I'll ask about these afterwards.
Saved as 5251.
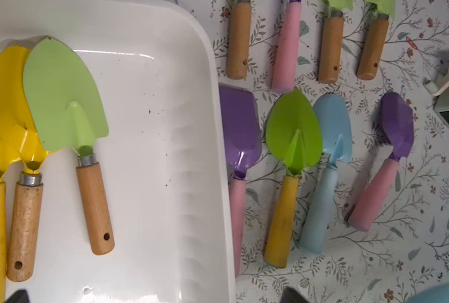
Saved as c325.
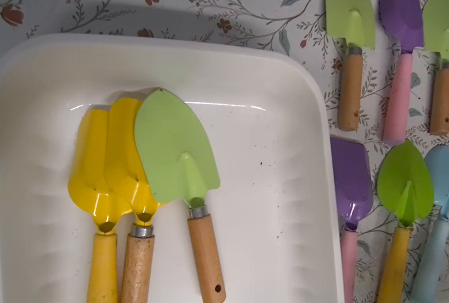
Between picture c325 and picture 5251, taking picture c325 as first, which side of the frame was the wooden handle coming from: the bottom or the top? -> the bottom
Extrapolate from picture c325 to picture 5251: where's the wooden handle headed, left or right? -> left
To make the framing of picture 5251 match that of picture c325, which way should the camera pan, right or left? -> left
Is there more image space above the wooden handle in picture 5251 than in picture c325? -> no
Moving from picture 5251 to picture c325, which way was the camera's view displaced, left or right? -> left
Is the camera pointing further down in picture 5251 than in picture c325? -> yes
